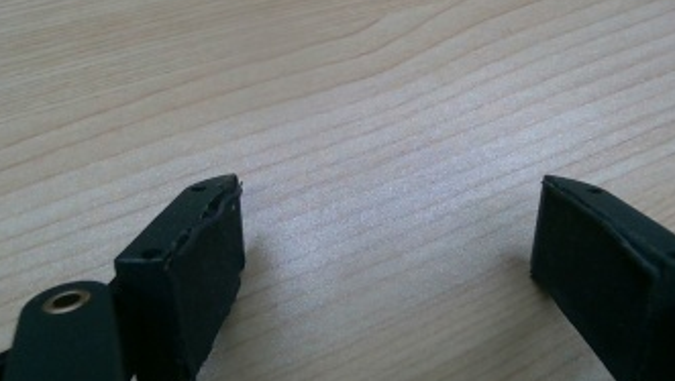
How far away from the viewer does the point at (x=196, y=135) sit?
0.124 m

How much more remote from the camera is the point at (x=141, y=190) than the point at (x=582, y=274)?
0.040 m

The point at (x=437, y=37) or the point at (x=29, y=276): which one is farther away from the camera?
The point at (x=437, y=37)

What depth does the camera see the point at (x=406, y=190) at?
0.115 m

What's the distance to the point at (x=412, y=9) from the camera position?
0.147 m

